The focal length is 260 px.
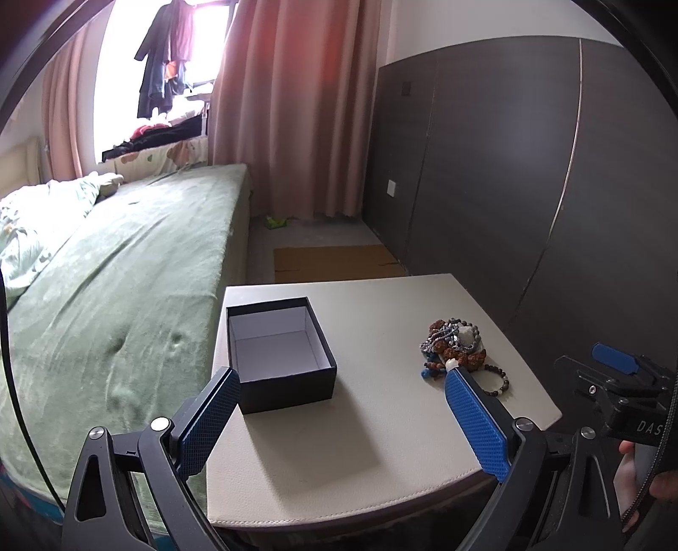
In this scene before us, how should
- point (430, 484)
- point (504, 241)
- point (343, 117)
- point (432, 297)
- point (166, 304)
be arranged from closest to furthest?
1. point (430, 484)
2. point (166, 304)
3. point (432, 297)
4. point (504, 241)
5. point (343, 117)

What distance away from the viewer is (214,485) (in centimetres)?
17.4

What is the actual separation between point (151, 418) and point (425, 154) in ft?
4.260

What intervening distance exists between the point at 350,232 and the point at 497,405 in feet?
5.605

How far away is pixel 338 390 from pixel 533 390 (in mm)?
278

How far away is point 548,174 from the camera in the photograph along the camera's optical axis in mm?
487

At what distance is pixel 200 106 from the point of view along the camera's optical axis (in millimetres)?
1351

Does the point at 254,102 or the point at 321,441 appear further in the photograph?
the point at 254,102

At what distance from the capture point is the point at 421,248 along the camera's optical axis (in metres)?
1.198

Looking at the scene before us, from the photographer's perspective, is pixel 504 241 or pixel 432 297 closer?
pixel 432 297

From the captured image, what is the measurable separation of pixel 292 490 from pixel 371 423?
0.110 m

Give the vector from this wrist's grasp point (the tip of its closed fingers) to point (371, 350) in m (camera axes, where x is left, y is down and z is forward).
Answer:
(-0.042, 0.041, 0.210)

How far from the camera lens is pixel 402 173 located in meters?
1.274

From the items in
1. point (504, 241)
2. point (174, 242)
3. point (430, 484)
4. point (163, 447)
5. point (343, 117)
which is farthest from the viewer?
point (343, 117)

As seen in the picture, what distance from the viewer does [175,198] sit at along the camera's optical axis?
33.70 inches

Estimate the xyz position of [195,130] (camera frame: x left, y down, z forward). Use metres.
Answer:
(0.969, -1.094, 1.297)

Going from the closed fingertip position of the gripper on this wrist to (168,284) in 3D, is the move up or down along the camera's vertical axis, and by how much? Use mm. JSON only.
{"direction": "up", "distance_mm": 53}

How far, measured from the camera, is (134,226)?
0.626 metres

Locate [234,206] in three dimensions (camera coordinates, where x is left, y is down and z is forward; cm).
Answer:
(35.9, -29.9, 80.4)

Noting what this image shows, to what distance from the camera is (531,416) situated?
0.244 metres

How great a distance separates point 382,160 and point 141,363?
1605 millimetres

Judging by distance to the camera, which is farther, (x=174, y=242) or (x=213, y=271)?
(x=174, y=242)

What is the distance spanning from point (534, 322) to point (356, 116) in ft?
4.967

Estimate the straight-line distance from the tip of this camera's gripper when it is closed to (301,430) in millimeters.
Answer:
156

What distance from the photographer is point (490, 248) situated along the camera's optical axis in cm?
77.1

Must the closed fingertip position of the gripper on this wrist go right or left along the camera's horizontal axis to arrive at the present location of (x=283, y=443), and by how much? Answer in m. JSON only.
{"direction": "left", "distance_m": 0.056}

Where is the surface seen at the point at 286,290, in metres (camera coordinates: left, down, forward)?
(0.089, -0.005, 0.427)
